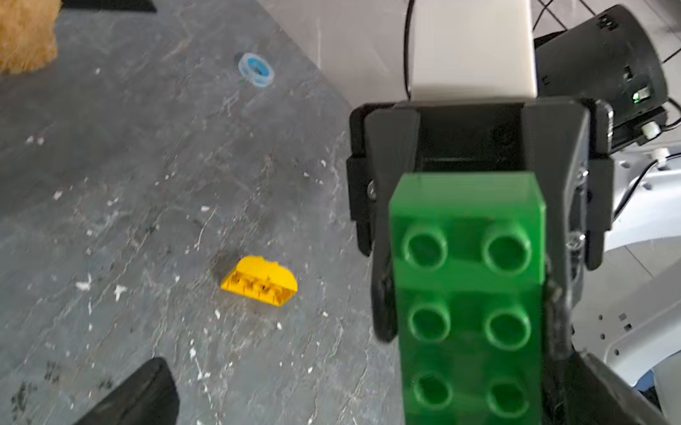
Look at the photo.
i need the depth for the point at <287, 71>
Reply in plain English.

That's 0.674 metres.

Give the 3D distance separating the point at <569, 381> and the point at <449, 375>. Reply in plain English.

About 0.027 metres apart.

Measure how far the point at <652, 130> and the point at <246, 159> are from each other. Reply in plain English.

Just about 0.408 metres.

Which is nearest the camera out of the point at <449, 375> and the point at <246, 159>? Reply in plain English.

The point at <449, 375> is closer.

